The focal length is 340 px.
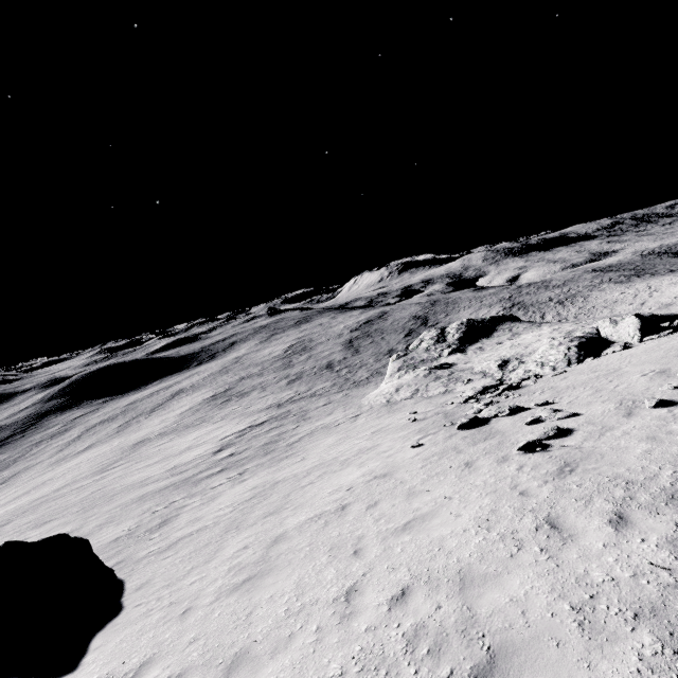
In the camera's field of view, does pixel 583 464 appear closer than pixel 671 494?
No

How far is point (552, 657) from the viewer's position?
410cm

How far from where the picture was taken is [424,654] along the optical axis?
15.3 ft

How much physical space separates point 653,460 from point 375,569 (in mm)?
6577

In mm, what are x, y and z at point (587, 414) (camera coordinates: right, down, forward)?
(8462, 2580, 11547)

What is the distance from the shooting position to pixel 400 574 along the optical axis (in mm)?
6523

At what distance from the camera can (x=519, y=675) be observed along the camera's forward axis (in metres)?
4.01

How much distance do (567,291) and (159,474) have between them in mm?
74399

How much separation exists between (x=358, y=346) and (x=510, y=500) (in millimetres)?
64942

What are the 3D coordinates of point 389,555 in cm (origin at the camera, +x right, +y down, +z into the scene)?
(108, 466, 729)

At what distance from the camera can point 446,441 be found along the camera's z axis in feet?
45.8

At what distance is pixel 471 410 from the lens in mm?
17469

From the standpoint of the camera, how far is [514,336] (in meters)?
39.6

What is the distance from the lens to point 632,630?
13.5ft

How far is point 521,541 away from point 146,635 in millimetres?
8105

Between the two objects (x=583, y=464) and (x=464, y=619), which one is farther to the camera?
(x=583, y=464)

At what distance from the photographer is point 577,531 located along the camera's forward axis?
6.11 metres

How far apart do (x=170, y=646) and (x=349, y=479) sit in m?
7.46

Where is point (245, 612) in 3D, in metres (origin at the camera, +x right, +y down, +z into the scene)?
(-1.93, 5.65, 7.00)

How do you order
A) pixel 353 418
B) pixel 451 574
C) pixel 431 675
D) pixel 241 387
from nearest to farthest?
1. pixel 431 675
2. pixel 451 574
3. pixel 353 418
4. pixel 241 387

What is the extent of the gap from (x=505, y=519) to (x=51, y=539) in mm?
13855

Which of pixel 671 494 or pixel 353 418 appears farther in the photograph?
pixel 353 418

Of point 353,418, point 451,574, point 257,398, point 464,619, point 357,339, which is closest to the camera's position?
point 464,619
